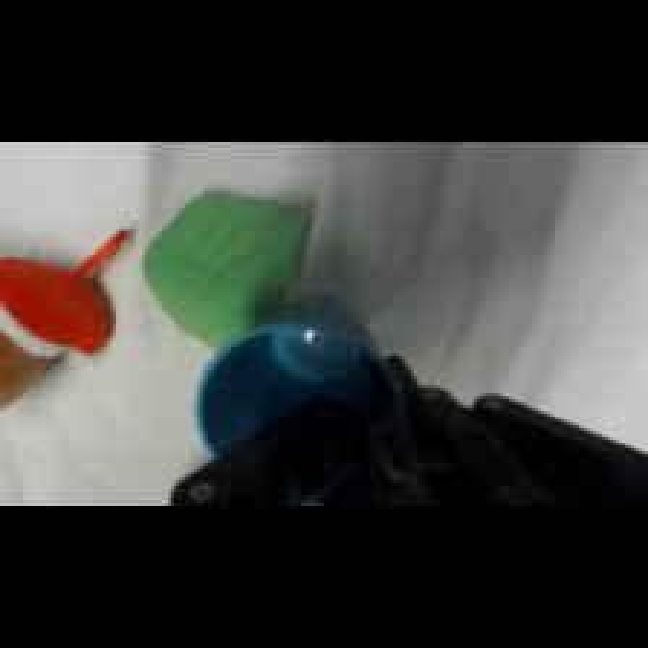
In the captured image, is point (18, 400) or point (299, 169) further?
point (18, 400)

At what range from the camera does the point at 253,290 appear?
0.617 ft

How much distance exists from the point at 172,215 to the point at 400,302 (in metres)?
0.162

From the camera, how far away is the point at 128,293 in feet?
0.804

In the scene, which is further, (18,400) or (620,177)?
(18,400)

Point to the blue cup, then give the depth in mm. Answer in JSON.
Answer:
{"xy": [276, 383], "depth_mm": 185}

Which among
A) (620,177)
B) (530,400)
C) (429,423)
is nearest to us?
(429,423)

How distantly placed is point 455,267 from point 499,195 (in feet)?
0.163

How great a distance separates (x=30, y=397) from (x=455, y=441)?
32.1 cm

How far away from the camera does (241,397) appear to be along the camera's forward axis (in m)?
0.157

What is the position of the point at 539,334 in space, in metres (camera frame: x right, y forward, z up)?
(0.145, 0.237, -0.004)

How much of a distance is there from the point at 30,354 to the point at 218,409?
0.505ft

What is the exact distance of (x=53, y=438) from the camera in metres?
0.281

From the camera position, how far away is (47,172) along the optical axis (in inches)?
8.90

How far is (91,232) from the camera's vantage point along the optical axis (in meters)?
0.235

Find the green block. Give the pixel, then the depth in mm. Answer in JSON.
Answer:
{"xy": [224, 267], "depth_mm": 188}

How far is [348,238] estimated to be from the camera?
0.746 ft

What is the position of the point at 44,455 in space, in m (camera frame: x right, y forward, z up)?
(-0.229, 0.286, -0.104)

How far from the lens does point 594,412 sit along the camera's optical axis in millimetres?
250
